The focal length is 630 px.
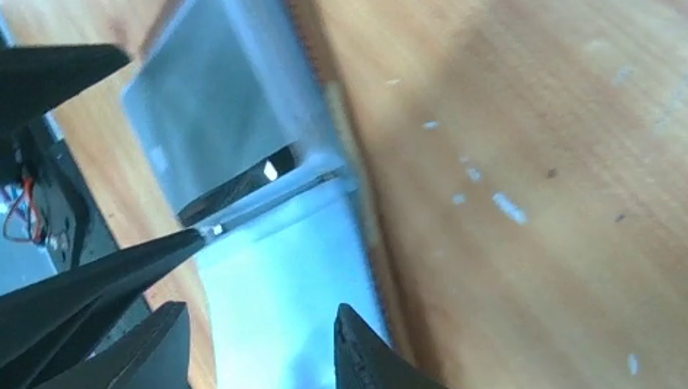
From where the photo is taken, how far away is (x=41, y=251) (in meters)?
0.459

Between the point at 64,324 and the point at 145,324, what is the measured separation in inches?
3.12

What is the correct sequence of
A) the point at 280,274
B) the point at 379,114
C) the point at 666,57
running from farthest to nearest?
the point at 280,274, the point at 379,114, the point at 666,57

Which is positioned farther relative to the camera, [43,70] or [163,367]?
[43,70]

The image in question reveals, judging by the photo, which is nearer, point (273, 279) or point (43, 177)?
point (273, 279)

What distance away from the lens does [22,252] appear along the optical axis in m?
0.480

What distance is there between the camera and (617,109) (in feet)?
0.379

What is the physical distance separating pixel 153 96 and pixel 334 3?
0.079 metres

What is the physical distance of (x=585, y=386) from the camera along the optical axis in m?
0.132

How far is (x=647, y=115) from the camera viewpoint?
112 mm

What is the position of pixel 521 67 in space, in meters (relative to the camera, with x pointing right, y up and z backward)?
(0.034, 0.024, -0.127)

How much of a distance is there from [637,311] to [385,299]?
0.059m

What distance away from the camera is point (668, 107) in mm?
109

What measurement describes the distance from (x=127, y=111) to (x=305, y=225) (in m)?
0.098

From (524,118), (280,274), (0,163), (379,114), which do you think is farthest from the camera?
(0,163)

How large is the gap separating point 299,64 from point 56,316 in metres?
0.094

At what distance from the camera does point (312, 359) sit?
0.177m

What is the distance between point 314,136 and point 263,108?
0.054ft

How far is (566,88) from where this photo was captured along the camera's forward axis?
12.2 centimetres

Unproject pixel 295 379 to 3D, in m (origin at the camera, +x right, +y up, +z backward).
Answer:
(-0.015, -0.055, -0.182)

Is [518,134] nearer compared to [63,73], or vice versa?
[518,134]

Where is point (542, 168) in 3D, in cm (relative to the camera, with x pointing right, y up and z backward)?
(3.9, 0.5, -12.9)

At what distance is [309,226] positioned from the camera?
0.561ft
